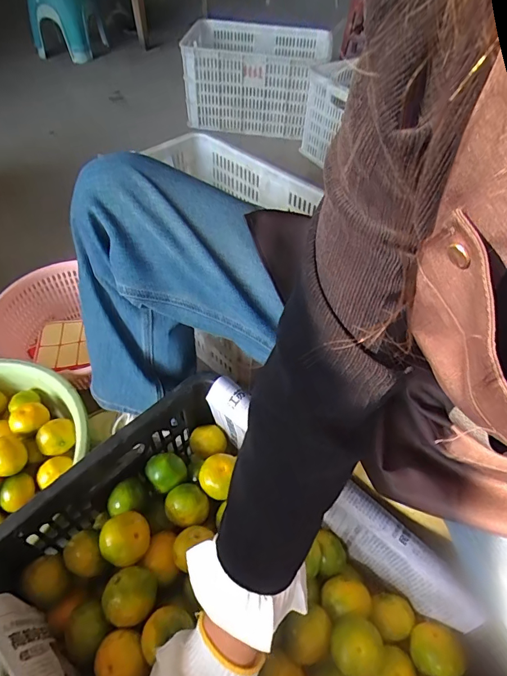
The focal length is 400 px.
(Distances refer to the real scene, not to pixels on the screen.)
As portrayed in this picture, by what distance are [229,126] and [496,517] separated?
5.085ft

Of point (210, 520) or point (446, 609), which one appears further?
point (210, 520)

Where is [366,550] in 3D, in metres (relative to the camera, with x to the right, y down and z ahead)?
(0.136, 0.255, 0.485)

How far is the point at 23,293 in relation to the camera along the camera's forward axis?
0.88 metres

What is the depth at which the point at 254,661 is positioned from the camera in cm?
34.4

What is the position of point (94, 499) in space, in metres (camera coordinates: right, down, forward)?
(-0.205, 0.208, 0.520)

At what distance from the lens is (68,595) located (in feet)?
1.58

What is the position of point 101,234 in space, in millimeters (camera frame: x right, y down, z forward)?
(-162, -110, 431)

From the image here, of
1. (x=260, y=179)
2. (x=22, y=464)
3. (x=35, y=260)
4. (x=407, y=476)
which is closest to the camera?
(x=407, y=476)

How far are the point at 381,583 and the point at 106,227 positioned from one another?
534mm

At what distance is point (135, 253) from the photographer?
0.43 m

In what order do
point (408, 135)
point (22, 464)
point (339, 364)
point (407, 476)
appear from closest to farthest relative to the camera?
point (408, 135)
point (339, 364)
point (407, 476)
point (22, 464)

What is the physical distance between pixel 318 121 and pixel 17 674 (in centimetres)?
148.3

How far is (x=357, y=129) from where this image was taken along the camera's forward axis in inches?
8.35

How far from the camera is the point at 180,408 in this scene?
0.55 meters

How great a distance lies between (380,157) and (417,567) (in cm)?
41.7

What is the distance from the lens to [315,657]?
43.2 cm

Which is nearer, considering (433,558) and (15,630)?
(15,630)

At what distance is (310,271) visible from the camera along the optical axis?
271 mm

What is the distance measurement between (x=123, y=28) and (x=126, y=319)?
204.6 centimetres

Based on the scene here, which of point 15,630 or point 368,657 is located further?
point 368,657

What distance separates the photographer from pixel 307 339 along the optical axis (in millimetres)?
287

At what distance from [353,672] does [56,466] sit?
0.50 metres
